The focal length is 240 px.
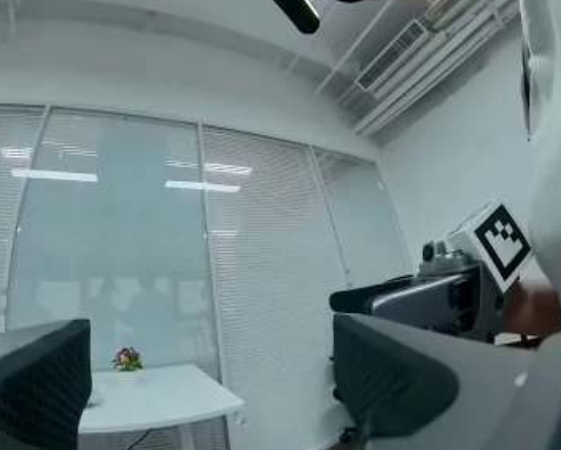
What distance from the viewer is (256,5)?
1644mm

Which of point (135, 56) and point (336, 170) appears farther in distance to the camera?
point (336, 170)

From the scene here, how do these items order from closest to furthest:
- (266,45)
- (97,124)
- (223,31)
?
(97,124), (223,31), (266,45)

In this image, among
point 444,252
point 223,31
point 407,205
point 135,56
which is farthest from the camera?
point 407,205

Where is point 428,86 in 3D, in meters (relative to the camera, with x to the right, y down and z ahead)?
(1.549, -1.322, 2.090)

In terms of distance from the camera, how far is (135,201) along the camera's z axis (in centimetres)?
118.7

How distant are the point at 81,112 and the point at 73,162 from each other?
41.9 centimetres

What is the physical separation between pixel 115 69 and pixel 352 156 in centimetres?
243.5

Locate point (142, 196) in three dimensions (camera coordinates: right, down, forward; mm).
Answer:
(-789, -157, 1217)

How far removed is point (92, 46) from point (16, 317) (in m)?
2.099

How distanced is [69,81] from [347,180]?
2.553m

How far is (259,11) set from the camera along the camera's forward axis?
170.9 cm

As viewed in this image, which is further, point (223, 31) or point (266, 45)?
point (266, 45)

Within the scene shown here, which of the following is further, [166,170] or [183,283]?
[166,170]

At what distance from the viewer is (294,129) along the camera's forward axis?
7.225ft

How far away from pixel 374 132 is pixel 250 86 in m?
1.658

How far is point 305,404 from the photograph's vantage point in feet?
4.510

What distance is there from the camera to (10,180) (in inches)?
30.63

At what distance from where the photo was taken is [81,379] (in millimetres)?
63

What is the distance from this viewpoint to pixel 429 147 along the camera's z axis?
247.9 centimetres

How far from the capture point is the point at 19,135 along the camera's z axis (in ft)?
2.781

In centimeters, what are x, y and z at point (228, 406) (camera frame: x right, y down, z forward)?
(-12.7, 53.4, 60.9)

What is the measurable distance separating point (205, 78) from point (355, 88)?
6.124 ft
